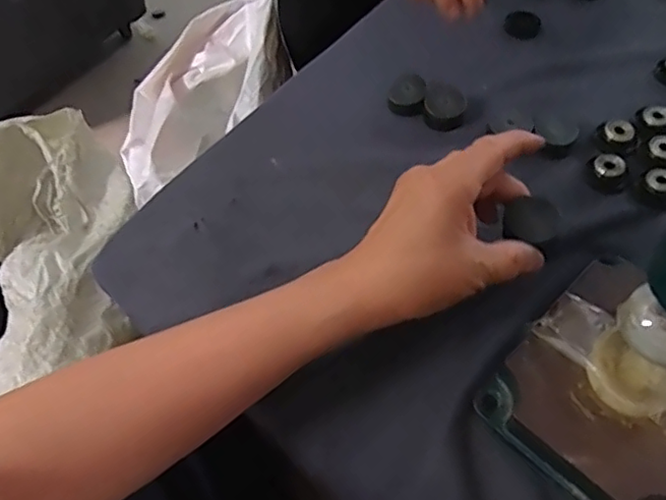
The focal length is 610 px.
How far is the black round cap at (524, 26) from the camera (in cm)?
55.8
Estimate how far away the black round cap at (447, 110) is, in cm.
48.6
